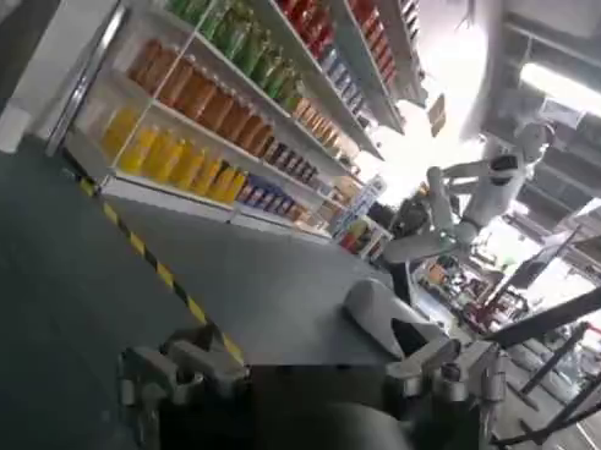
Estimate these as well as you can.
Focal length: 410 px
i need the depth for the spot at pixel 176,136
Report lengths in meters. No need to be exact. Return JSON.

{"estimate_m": 1.90}

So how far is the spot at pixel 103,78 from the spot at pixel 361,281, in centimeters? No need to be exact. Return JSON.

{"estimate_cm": 174}

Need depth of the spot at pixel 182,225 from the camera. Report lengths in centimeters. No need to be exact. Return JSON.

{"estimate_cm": 196}

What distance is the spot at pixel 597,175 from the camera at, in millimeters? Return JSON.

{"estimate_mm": 6350}

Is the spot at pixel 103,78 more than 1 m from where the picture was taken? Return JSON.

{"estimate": true}

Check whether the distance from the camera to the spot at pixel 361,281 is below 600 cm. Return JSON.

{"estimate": true}

